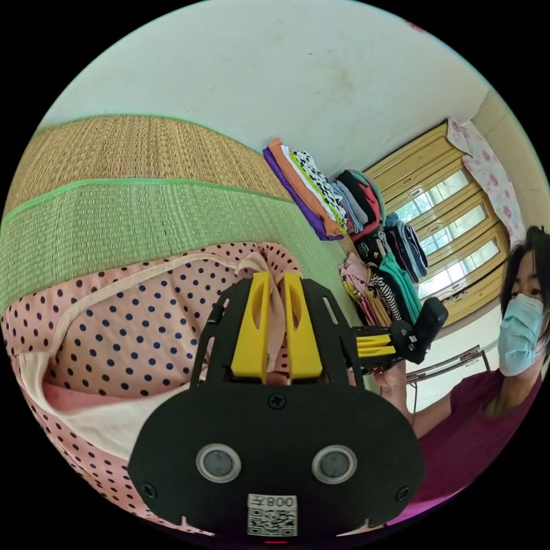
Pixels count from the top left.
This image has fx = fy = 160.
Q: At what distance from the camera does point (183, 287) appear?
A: ~19.4 cm
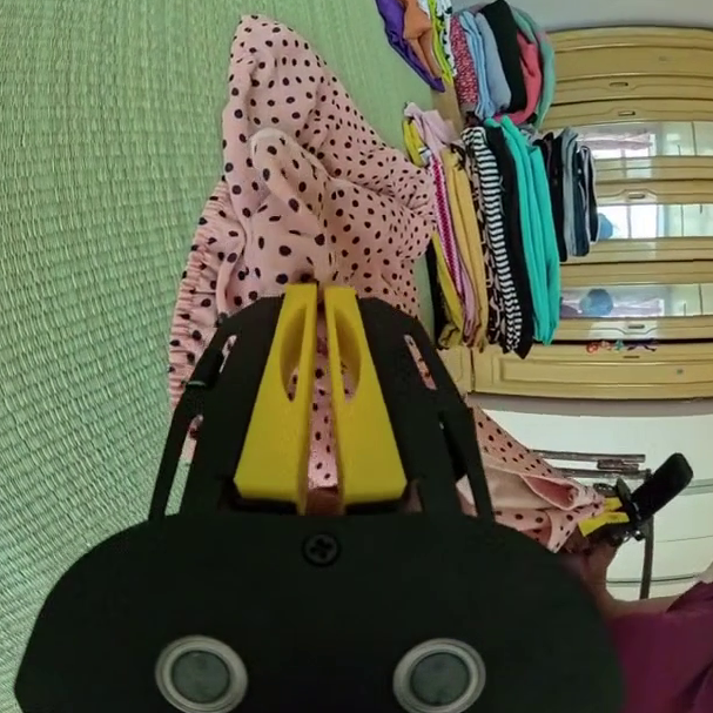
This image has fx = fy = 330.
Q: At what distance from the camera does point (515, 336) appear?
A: ~63.9 cm
